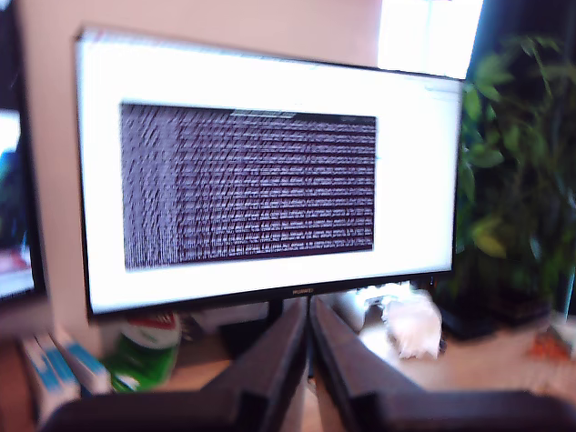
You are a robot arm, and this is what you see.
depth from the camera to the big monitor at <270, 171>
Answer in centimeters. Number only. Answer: 55
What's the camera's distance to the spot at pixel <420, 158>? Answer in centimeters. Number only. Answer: 64
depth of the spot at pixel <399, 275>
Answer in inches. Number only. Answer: 26
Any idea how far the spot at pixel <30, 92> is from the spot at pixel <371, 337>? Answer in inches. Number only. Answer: 24
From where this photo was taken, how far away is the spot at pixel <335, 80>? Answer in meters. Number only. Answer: 0.57
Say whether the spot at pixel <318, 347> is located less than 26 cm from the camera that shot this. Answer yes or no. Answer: yes
